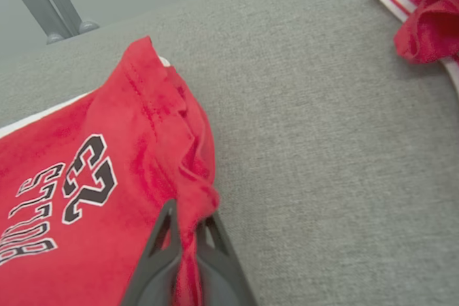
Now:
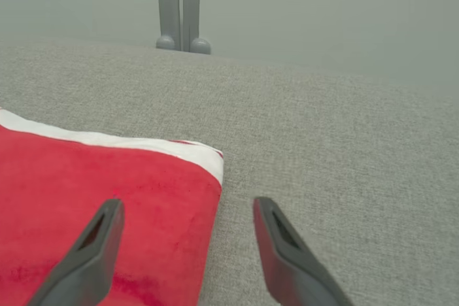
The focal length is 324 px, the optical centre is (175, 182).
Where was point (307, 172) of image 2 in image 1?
hidden
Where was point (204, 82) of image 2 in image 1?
[31, 77]
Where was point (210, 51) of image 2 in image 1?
[97, 28]
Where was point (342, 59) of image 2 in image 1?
out of view
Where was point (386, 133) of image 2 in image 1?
[205, 51]
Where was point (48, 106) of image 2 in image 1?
out of view
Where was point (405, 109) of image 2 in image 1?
[231, 15]
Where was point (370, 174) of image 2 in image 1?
hidden
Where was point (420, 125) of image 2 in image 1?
[243, 26]
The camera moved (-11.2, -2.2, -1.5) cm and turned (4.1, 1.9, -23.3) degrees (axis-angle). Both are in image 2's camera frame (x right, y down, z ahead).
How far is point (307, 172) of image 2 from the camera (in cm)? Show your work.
Match in image 1: hidden, so can't triangulate
Depth ≈ 20.2 cm
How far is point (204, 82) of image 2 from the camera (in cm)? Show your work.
Match in image 1: (31, 77)
Lens distortion: small
Without the rotation = (31, 77) rotated by (-4.1, -1.9, 23.3) degrees = (71, 51)
Disparity in x = 71 - 204 = -133 px
Pixels from centre = 71 - 175 = -104 px
Depth = (focal length × move right - pixels from centre × move ahead) / disparity = (324 × (-11.2) - (-104) × (-1.5)) / (-133) = (-3628.8 - 156) / (-133) = -3784.8 / (-133) = 28.5 cm
